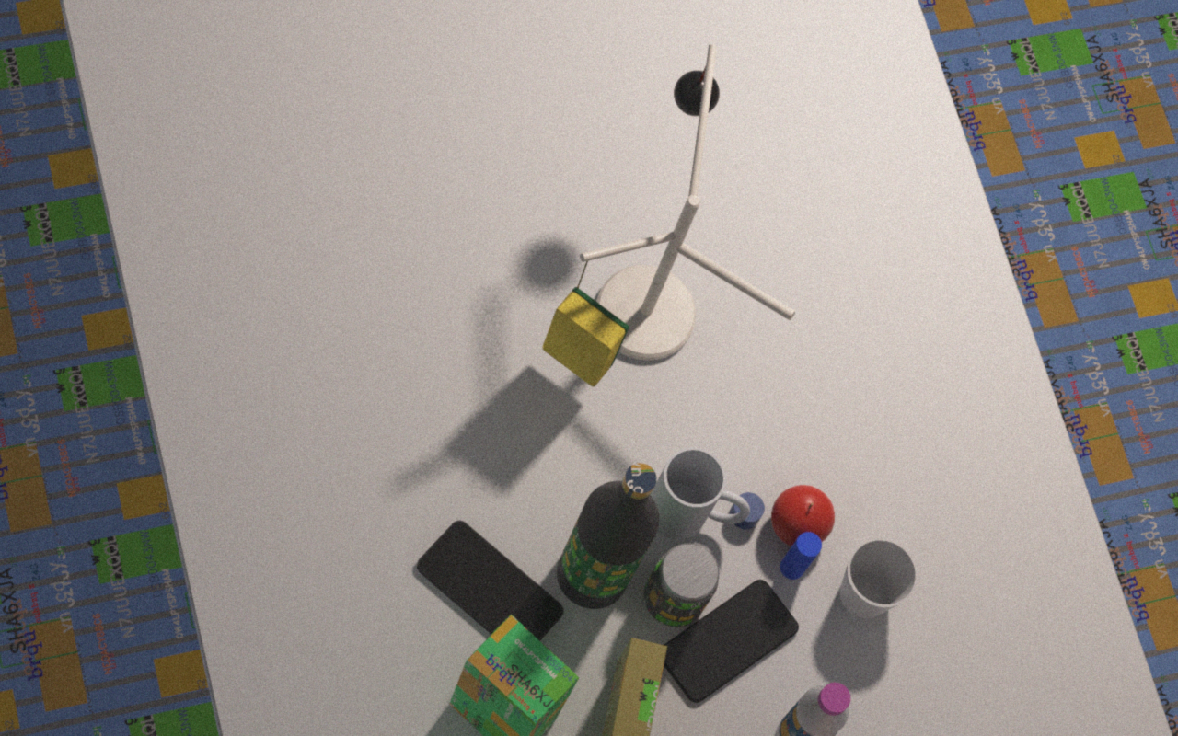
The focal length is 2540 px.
Comparing point (83, 366) with point (373, 696), the object at greater depth is point (83, 366).
The segment joining the phone near (487, 582) and the cup near (878, 578) has a length of 0.4 m.
The cylinder near (755, 511) is at a depth of 2.7 m.
Looking at point (865, 546) and point (1, 440), the camera sits closer to point (865, 546).
The distance of point (576, 334) from the cylinder near (755, 511) is about 0.3 m.
The range from the camera to point (676, 534) is 2.7 m.
